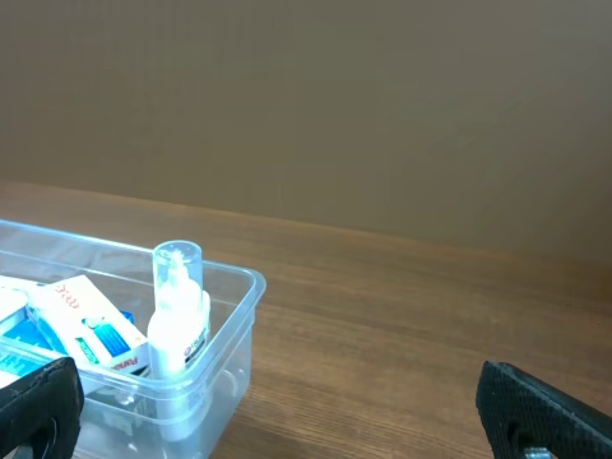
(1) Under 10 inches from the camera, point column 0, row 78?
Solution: No
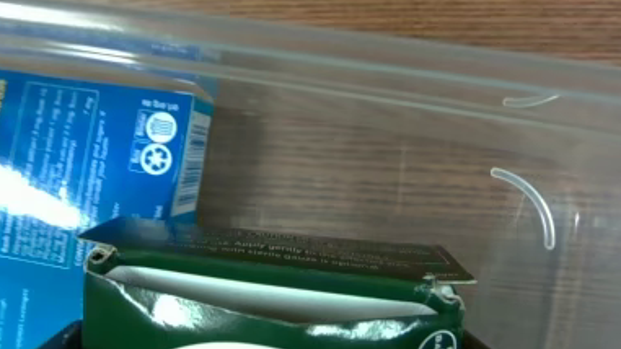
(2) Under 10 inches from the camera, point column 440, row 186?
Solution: Yes
